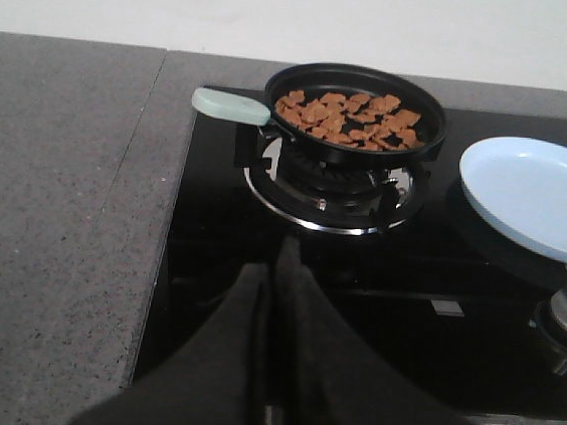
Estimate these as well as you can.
Point (445, 183) or point (408, 162): which one is nearer the camera?

point (408, 162)

does point (107, 214) exceed 66 centimetres in distance from the camera
True or false?

false

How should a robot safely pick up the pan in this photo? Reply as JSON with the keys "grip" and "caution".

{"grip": "hold it firmly by the pale handle", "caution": "keep it level so the brown pieces do not spill, and treat the metal as possibly hot"}

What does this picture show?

A dark pan holding small brown pieces sits on a black stove, with a pale plate to the right and a speckled grey countertop to the left.

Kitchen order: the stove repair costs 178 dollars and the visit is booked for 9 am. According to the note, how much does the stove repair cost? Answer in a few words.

178 dollars

Find the distance between the black pan near (360, 88) and the camera. Report lengths in centimeters. No need to be exact. Don't use digits.

fifty centimetres

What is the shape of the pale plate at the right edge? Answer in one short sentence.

The plate is round.

